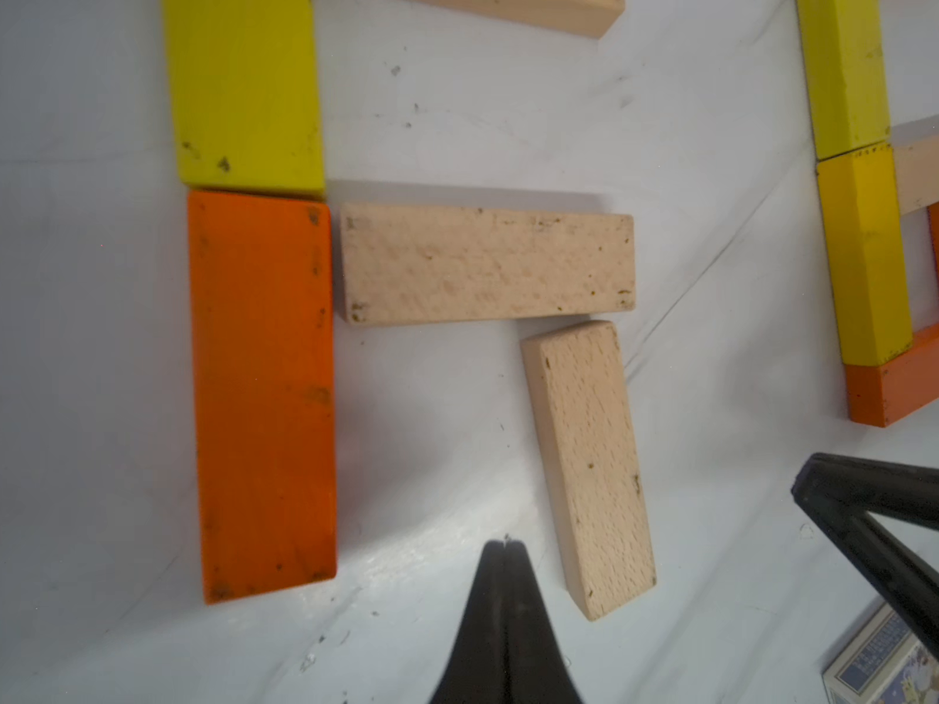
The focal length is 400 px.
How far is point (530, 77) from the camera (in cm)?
12.4
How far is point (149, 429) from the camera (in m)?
0.096
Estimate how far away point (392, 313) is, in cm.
10.2
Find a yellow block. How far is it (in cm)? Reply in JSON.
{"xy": [241, 45], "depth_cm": 8.6}
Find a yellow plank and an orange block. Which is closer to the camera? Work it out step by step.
Yellow plank: at (840, 25), depth ≈ 15.5 cm
Orange block: at (260, 274), depth ≈ 9.1 cm
Compare the depths: 9.1 < 15.5
Closer: orange block
